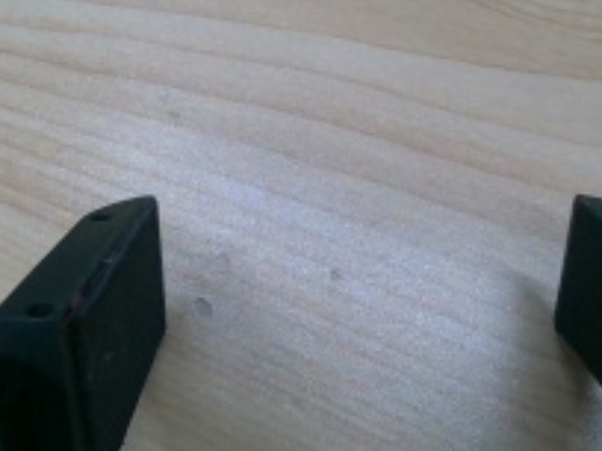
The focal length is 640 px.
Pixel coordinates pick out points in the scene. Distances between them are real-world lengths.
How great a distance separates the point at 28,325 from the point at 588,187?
0.322 ft

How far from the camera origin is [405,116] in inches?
4.93

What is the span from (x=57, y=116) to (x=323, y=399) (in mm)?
76

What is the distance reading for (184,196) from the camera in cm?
11.8

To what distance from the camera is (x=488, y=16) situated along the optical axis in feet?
0.45

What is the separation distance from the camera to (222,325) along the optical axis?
10.6 centimetres

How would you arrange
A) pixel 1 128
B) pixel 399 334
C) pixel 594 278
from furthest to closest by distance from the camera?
1. pixel 1 128
2. pixel 399 334
3. pixel 594 278

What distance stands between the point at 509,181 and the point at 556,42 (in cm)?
3.8

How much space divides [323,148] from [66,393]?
0.07 m

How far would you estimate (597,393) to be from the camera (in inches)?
3.95

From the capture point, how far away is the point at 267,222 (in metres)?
0.12

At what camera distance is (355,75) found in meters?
0.13

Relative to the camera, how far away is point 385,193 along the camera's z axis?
0.385 ft

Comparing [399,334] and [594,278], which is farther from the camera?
[399,334]

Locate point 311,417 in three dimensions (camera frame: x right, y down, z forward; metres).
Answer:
(0.002, 0.030, 0.099)

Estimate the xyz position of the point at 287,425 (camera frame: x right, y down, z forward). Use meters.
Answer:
(-0.002, 0.031, 0.099)

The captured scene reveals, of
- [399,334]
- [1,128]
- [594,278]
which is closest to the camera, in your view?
[594,278]

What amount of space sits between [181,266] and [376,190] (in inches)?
1.48

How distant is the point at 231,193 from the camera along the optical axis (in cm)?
11.8

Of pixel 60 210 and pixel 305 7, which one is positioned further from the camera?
pixel 305 7

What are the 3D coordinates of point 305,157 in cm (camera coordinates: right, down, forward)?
(0.1, -1.3, 12.1)

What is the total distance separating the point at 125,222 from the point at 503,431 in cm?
6.4
